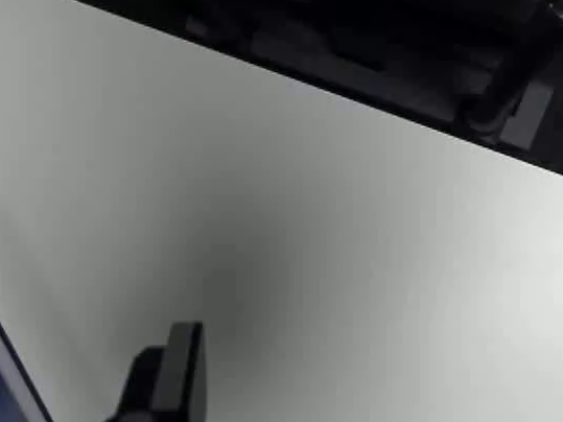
(1) Tell me the distance from the viewpoint to the point at (225, 167).
A) 55.2 centimeters
B) 103.1 centimeters
Solution: A
(2) Is the point at (240, 27) less than 50 centimeters away from where the picture was taken?
A) Yes
B) No
Solution: B
(3) how far away is the point at (462, 85) from the camera in this shot
A) 202.6 centimeters
B) 322.9 centimeters
C) 127.1 centimeters
D) 79.7 centimeters
Solution: C
(4) At what distance from the camera does the point at (164, 327) appear?
A) 28.7 centimeters
B) 55.0 centimeters
C) 201.7 centimeters
D) 105.3 centimeters
Solution: B
(5) Determine the distance from the point at (168, 42) to the point at (240, 27).
A) 77.1 centimeters
B) 21.8 centimeters
C) 41.0 centimeters
D) 144.9 centimeters
Solution: A
(6) Estimate depth: the point at (55, 313).
A) 116.6 centimeters
B) 27.2 centimeters
C) 13.1 centimeters
D) 56.3 centimeters
Solution: D
(7) Quick check: how far is the point at (225, 167) from the point at (166, 265)?
A) 6.2 centimeters
B) 8.9 centimeters
Solution: B
(8) In this photo, does the point at (166, 265) lie less than 30 centimeters from the point the shot was taken from?
A) Yes
B) No
Solution: B
